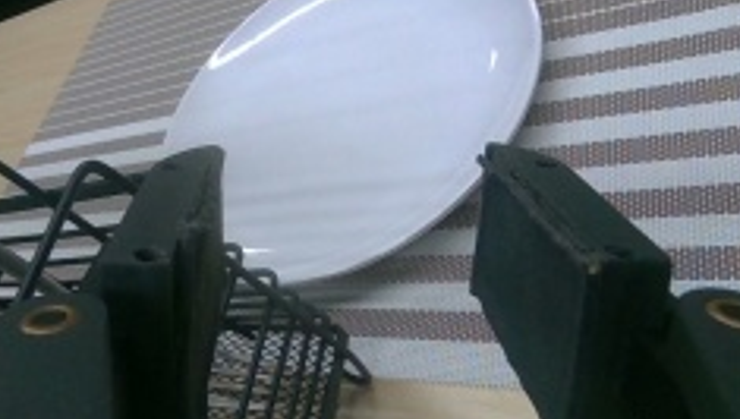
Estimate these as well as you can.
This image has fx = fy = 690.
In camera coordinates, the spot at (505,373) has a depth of 23.4 cm.
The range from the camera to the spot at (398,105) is 31.4 cm.
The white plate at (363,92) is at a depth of 32.9 cm.
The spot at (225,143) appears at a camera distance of 35.6 cm.
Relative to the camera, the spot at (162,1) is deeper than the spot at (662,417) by 42.6 cm.
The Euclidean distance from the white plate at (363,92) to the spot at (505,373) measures 15.2 cm.
